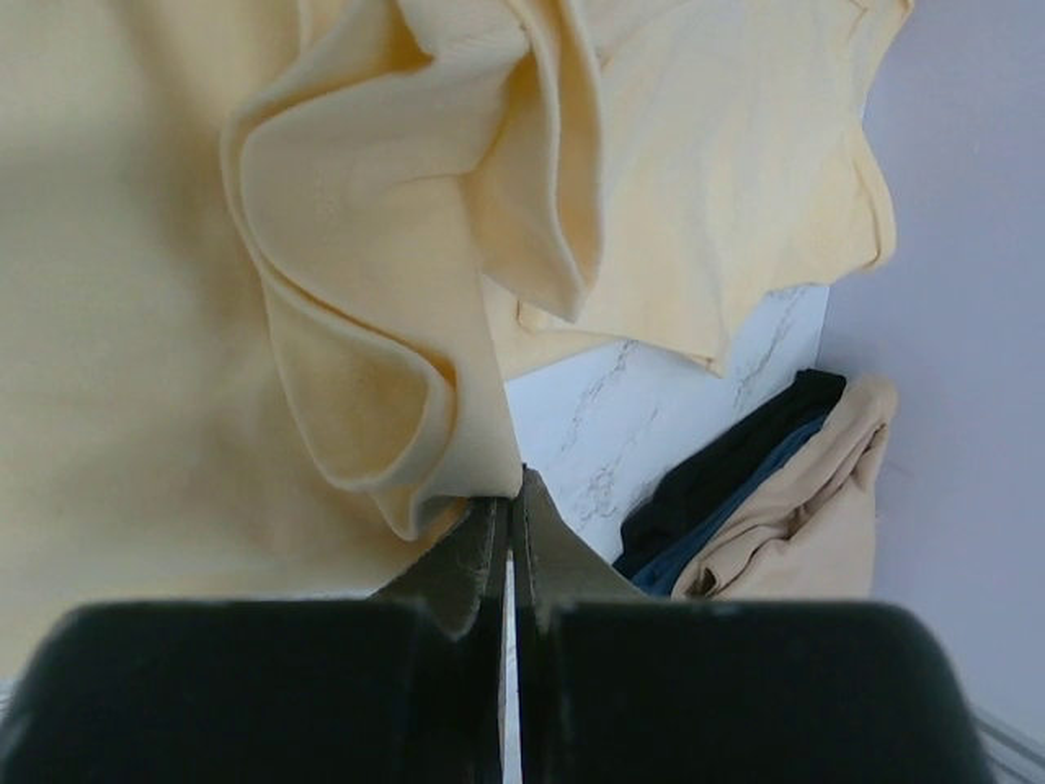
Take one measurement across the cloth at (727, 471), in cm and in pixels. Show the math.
True size ≈ 3.3 cm
Opposite edges: (706, 447), (741, 486)
Size in the image = sqrt((741 - 706)^2 + (486 - 447)^2) = 52 px
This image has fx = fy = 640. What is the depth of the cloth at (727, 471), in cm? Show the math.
Distance from the camera = focal length * true size / size in the image = 640 * 3.3 / 52 = 40.6 cm
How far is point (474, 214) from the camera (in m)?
0.151
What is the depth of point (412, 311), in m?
0.135
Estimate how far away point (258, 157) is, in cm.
13.2
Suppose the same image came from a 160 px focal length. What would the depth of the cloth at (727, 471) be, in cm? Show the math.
Distance from the camera = focal length * true size / size in the image = 160 * 3.3 / 52 = 10.2 cm
